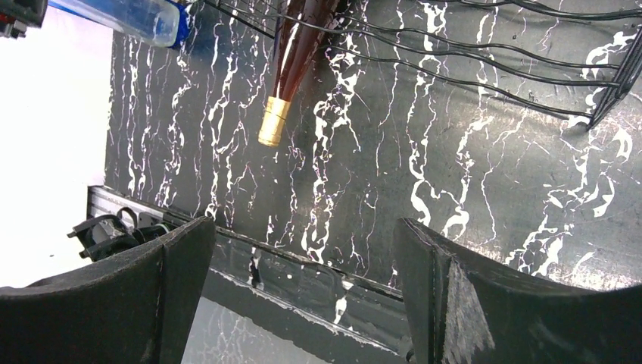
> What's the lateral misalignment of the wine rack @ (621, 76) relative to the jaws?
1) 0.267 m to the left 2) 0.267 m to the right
2) 0.267 m to the right
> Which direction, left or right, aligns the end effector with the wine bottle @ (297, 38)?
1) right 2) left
2) left
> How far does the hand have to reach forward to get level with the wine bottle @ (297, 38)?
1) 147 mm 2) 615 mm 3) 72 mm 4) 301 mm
4) 301 mm
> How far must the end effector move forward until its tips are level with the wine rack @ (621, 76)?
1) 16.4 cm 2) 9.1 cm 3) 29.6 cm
1) 16.4 cm
